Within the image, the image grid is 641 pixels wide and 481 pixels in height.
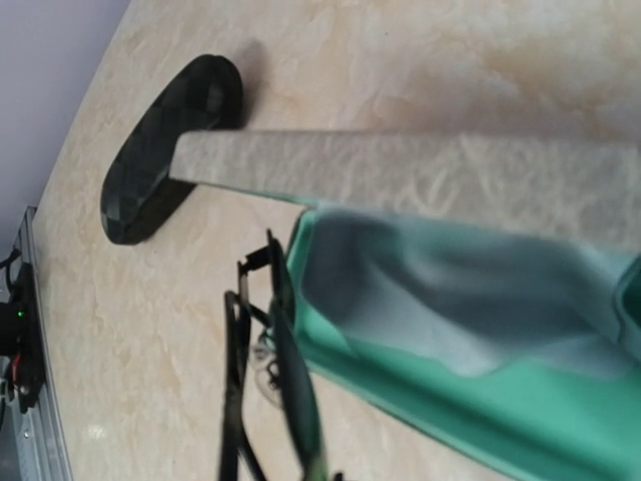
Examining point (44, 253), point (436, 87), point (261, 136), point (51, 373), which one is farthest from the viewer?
point (44, 253)

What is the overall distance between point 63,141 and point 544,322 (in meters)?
0.679

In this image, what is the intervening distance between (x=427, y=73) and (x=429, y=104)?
0.051 ft

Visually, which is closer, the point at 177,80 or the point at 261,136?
the point at 261,136

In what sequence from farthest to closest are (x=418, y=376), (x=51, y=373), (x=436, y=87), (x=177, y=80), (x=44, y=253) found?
(x=44, y=253)
(x=51, y=373)
(x=177, y=80)
(x=436, y=87)
(x=418, y=376)

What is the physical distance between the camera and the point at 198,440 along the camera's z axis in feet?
0.888

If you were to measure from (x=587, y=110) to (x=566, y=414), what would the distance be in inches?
3.86

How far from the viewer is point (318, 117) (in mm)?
256

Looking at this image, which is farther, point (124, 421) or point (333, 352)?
point (124, 421)

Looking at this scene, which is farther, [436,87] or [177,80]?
[177,80]

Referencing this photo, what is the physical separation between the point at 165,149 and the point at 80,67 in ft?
1.325

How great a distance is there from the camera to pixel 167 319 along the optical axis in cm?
32.1

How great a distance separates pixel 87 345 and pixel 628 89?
42.4cm

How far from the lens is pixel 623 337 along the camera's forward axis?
0.116 meters

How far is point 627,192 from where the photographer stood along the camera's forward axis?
0.224 feet

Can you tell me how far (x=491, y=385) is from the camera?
0.157 meters

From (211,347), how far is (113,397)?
0.439 feet

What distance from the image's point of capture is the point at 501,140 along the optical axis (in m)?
0.085

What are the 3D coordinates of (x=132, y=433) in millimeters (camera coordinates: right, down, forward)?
(-125, 132, 326)

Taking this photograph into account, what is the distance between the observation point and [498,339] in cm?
15.1

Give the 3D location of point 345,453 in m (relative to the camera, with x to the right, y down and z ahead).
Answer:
(0.012, 0.086, 0.198)

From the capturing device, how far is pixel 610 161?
0.232ft

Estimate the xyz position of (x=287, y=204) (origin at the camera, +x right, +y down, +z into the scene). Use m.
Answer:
(-0.014, -0.018, 0.258)
